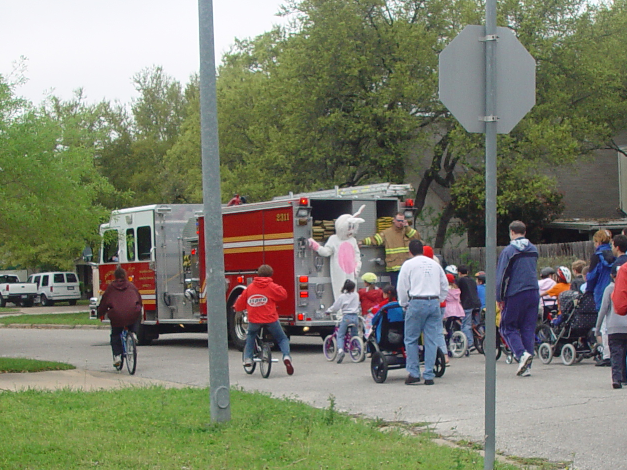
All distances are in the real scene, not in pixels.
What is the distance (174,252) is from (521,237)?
1073 cm

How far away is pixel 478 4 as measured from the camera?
38.5 meters

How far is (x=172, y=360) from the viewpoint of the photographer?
67.4 feet

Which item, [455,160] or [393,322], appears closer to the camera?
[393,322]

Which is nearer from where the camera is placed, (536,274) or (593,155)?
(536,274)

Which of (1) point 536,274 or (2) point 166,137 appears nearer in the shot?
(1) point 536,274

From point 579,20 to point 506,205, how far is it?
23.7 feet

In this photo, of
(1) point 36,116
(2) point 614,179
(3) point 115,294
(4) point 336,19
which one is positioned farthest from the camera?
(2) point 614,179

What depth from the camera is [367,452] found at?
29.9 feet

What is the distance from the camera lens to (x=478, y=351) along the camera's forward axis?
19120 millimetres

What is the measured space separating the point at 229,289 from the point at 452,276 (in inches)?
201

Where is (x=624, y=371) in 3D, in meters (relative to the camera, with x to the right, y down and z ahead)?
(3.83, 1.67, 13.11)

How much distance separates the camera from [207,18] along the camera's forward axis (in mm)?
11008

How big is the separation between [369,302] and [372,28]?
69.2 feet

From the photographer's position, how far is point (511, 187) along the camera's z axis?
38.0 metres

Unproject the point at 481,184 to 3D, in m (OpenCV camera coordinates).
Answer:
(6.03, -1.79, 38.71)

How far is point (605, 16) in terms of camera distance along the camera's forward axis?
40267mm

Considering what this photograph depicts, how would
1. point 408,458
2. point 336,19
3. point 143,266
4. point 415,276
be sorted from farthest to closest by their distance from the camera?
1. point 336,19
2. point 143,266
3. point 415,276
4. point 408,458

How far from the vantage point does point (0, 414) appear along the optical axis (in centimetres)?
1174

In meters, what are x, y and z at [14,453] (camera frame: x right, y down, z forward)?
(-2.54, 1.86, 9.14)

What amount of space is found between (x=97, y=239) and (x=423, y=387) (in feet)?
43.3

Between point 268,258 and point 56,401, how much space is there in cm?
839

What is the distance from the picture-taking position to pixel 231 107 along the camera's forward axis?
45.8 m
